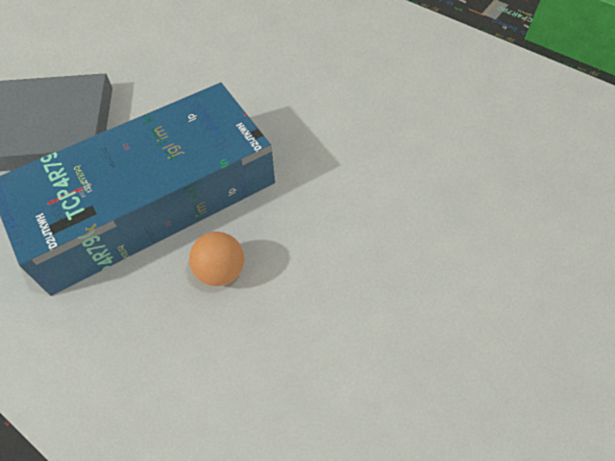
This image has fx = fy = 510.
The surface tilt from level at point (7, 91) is 0 degrees.
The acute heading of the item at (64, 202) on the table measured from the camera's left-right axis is 33 degrees.
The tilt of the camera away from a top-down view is 32 degrees.
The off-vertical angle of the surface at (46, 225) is 90 degrees.
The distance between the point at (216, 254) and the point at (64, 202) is 12.5 centimeters.
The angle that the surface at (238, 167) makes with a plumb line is 0 degrees.
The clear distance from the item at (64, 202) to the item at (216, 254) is 3.2 centimeters.
